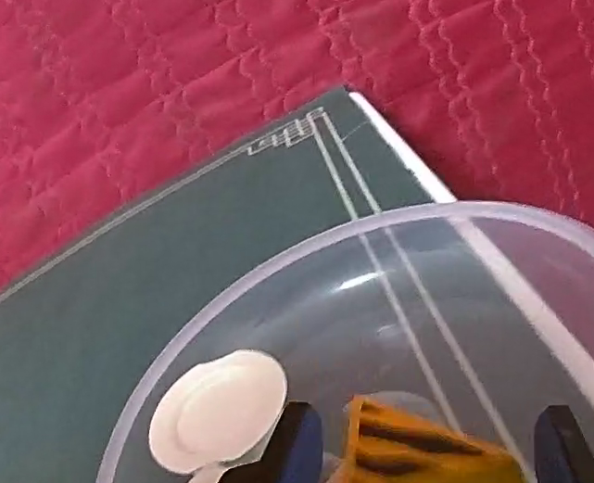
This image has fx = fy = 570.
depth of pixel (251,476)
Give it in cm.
9.3 cm
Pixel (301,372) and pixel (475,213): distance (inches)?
4.2 in
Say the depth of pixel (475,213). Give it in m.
0.241 m
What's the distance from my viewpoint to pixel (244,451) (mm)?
205 mm
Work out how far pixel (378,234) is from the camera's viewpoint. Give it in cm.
27.2 cm
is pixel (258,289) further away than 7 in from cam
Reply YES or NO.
YES
